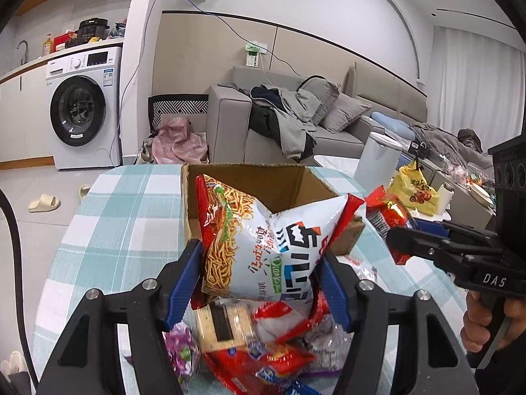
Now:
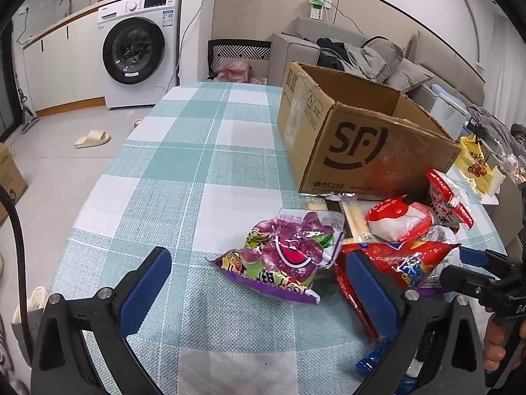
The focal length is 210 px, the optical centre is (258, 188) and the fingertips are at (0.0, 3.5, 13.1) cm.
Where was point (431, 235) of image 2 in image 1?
[324, 324]
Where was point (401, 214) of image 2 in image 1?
[286, 313]
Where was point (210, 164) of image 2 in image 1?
[123, 273]
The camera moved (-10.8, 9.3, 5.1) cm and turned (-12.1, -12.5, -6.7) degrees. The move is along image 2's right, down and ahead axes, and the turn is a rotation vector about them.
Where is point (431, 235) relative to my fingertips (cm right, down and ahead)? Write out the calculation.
Same point in image 1: (324, 324)
Lens distortion: too large to triangulate
Depth ~ 21.0 cm
Right of the camera ~ 24.0 cm
Down from the camera ~ 6.5 cm
From the fingertips = (right, down, depth) - fingertips = (24.0, 6.5, 21.0) - (0.0, 3.5, 13.1) = (24.0, 3.0, 7.9) cm
Between the fingers? no
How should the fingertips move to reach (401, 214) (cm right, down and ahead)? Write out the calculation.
Same point in image 1: (286, 313)
Lens distortion: too large to triangulate
Depth ~ 23.4 cm
Right of the camera ~ 19.5 cm
Down from the camera ~ 3.6 cm
From the fingertips = (right, down, depth) - fingertips = (19.5, 3.6, 23.4) - (0.0, 3.5, 13.1) = (19.5, 0.1, 10.3) cm
Between the fingers? no
